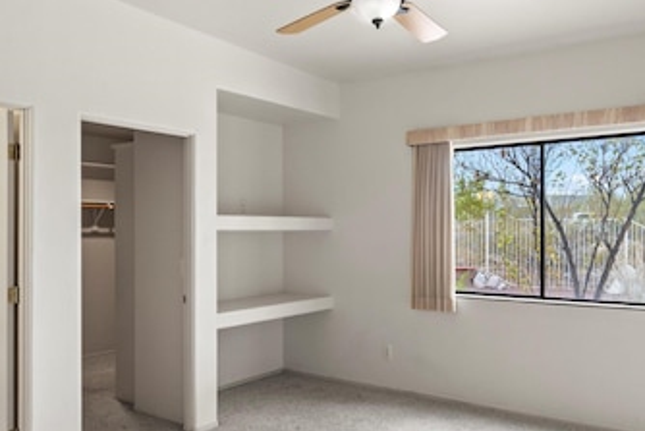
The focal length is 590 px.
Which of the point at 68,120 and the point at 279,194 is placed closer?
the point at 68,120

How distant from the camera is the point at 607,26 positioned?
3.72 meters

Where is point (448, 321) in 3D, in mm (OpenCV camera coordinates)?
(1042, 866, 4701)

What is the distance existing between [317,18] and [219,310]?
2546 mm

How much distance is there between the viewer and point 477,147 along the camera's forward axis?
4.68 meters

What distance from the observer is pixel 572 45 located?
407cm

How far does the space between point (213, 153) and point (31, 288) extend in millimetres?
1507

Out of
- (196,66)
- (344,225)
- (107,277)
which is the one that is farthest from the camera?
(107,277)

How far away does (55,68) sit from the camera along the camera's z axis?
340 cm

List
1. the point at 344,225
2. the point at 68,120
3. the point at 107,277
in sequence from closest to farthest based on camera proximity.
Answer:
the point at 68,120 < the point at 344,225 < the point at 107,277

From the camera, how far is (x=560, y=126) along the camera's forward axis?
4.05 meters

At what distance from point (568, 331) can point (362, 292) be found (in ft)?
6.11

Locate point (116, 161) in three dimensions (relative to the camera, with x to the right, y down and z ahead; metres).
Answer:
(-1.67, -0.44, 5.11)

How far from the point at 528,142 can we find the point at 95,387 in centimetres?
427

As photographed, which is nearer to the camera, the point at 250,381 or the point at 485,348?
the point at 485,348

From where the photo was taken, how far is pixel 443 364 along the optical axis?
472 cm

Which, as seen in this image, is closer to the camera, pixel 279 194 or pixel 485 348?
pixel 485 348

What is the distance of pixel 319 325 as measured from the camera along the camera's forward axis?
5.59m

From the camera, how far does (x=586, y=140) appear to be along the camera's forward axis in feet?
13.4

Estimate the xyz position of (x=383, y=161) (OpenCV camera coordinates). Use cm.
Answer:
(55, -47, 515)

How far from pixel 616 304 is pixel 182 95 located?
3285 mm

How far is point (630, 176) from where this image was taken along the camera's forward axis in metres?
3.90

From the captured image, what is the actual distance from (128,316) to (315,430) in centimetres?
185
